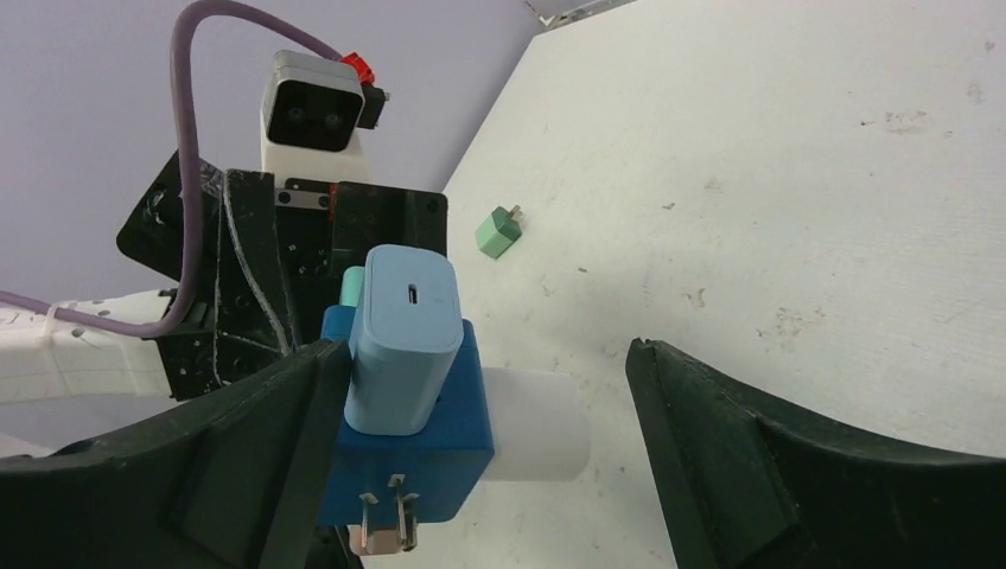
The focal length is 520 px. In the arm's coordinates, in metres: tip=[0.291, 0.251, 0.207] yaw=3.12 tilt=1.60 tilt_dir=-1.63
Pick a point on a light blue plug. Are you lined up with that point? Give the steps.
Light blue plug: pixel (407, 337)
Spot straight below the gripper: (786, 515)
Gap right in the picture ≈ -0.006 m
Gap up in the picture ≈ -0.006 m, ignoring height (the point only appears above the landing spot because of the viewpoint)
Picture right, in the arm's axes = (cos(yaw), sin(yaw)) = (cos(3.12), sin(3.12)) = (-1.000, 0.022)
Picture up, in the arm's axes = (-sin(yaw), cos(yaw)) = (-0.022, -1.000)
Move = gap right × picture right + gap up × picture up = -0.006 × (-1.000, 0.022) + (-0.006) × (-0.022, -1.000) = (0.006, 0.006) m
New position = tip + move = (0.291, 0.251) + (0.006, 0.006) = (0.297, 0.257) m
Distance to move = √(0.006² + 0.006²) = 0.008 m
Lined up (within 0.02 m)? 0.008 < 0.02, so yes
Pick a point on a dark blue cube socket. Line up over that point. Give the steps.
Dark blue cube socket: pixel (441, 456)
Spot straight below the gripper: (786, 515)
Gap right in the picture ≈ -0.034 m
Gap up in the picture ≈ -0.019 m, ignoring height (the point only appears above the landing spot because of the viewpoint)
Picture right, in the arm's axes = (cos(yaw), sin(yaw)) = (cos(3.12), sin(3.12)) = (-1.000, 0.022)
Picture up, in the arm's axes = (-sin(yaw), cos(yaw)) = (-0.022, -1.000)
Move = gap right × picture right + gap up × picture up = -0.034 × (-1.000, 0.022) + (-0.019) × (-0.022, -1.000) = (0.034, 0.018) m
New position = tip + move = (0.291, 0.251) + (0.034, 0.018) = (0.325, 0.269) m
Distance to move = √(0.034² + 0.018²) = 0.038 m
Lined up to begin with (within 0.02 m)? 0.038 ≥ 0.02, so no
